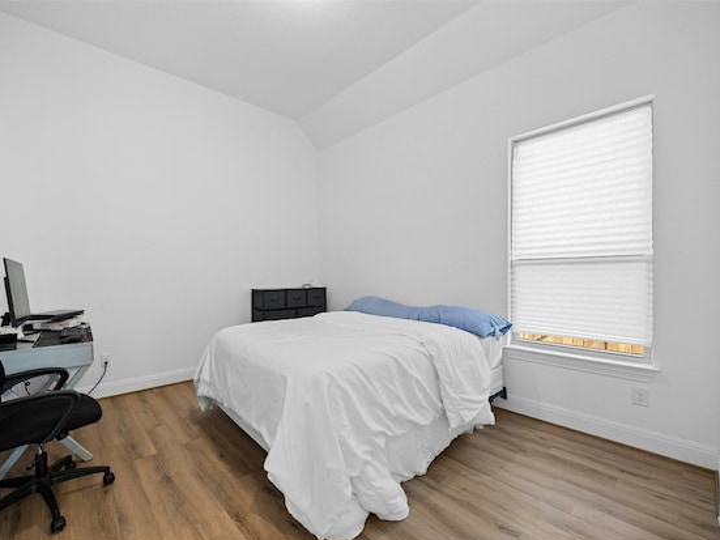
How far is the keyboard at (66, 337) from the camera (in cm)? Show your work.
Endpoints: (35, 339), (92, 333)
True span ≈ 36.8 cm
Span in the image = √((92 - 35)² + (339 - 333)²) = 57 px
Focal length ≈ 330 px
Distance = focal length × true span / span in the image = 330 × 36.8 / 57 = 213.1 cm
